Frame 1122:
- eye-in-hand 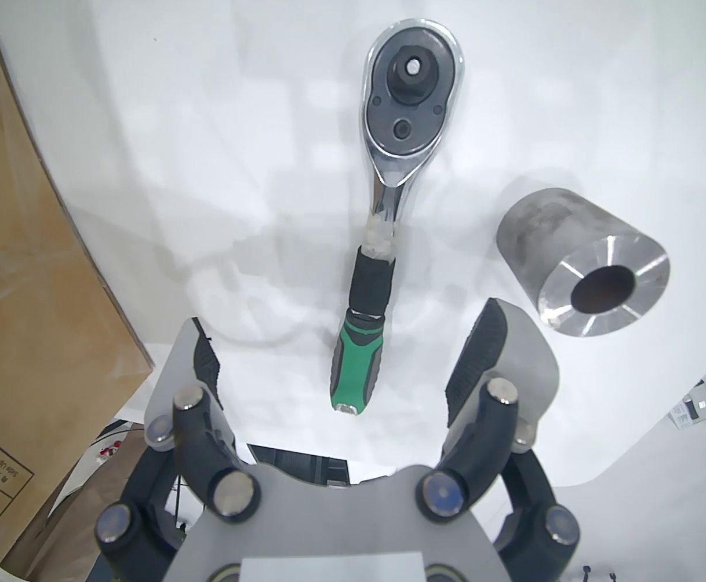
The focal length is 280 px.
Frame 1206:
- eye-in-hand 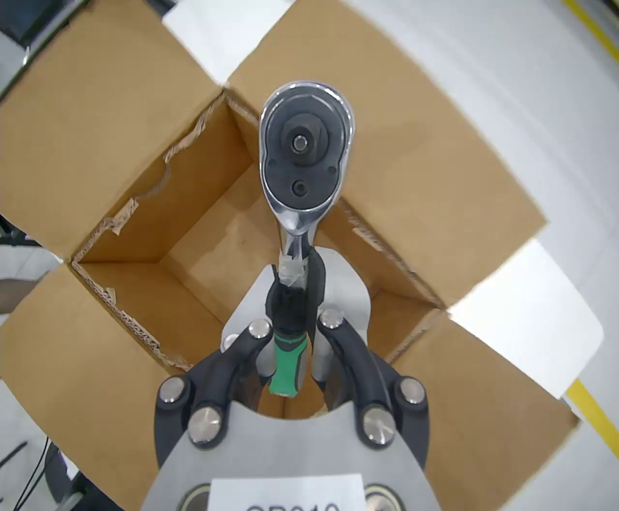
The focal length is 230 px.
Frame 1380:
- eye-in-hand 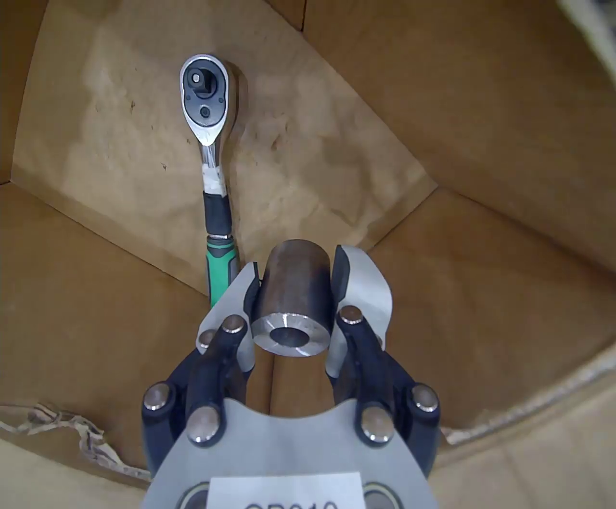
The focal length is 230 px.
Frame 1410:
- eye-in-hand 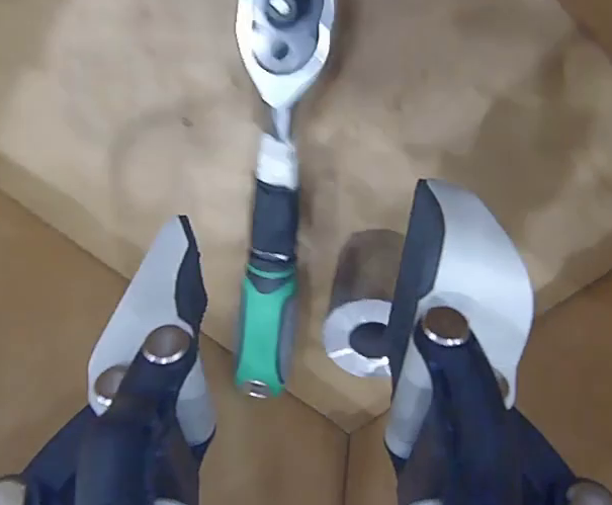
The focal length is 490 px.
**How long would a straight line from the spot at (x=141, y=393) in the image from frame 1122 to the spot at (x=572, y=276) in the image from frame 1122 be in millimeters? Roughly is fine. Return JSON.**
{"answer_mm": 340}

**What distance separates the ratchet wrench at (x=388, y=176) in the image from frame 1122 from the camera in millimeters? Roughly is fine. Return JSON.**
{"answer_mm": 104}

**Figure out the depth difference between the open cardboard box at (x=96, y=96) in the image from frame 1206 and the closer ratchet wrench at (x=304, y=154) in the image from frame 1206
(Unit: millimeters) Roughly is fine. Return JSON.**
{"answer_mm": 103}

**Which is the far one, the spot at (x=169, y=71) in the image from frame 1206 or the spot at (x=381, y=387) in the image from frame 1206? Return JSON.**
{"answer": "spot at (x=169, y=71) in the image from frame 1206"}

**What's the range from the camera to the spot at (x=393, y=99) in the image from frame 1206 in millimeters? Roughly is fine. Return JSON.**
{"answer_mm": 208}

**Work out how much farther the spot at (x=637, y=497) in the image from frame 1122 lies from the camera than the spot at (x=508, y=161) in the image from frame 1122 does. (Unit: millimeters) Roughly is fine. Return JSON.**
{"answer_mm": 1157}

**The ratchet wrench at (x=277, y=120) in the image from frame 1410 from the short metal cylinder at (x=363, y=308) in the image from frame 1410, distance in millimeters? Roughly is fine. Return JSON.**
{"answer_mm": 99}

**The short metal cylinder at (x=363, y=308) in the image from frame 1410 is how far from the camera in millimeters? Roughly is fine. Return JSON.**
{"answer_mm": 225}

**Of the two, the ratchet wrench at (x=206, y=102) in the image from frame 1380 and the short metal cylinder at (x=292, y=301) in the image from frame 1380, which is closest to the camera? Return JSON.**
{"answer": "short metal cylinder"}

